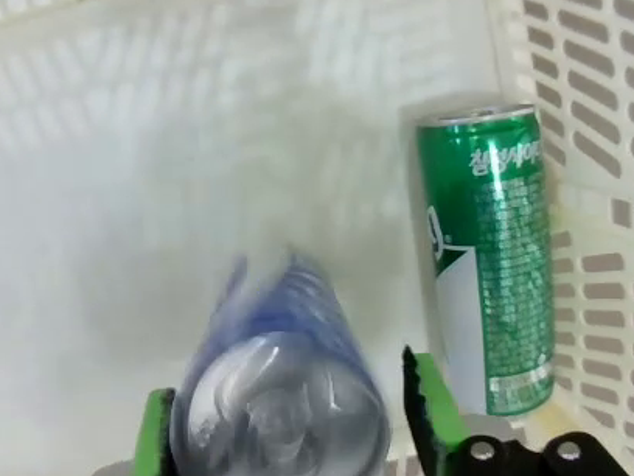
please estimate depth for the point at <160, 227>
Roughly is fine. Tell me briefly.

The z-distance from the camera to the point at <160, 227> is 0.24 m.

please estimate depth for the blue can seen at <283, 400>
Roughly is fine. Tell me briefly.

The z-distance from the camera to the blue can seen at <283, 400> is 0.13 m.

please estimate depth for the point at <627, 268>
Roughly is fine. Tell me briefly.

The z-distance from the camera to the point at <627, 268> is 0.19 m.

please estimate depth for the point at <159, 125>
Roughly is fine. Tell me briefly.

The z-distance from the camera to the point at <159, 125> is 0.23 m.

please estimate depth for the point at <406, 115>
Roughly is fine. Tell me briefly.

The z-distance from the camera to the point at <406, 115> is 0.24 m.

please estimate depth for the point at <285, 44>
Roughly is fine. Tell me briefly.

The z-distance from the camera to the point at <285, 44> is 0.23 m.

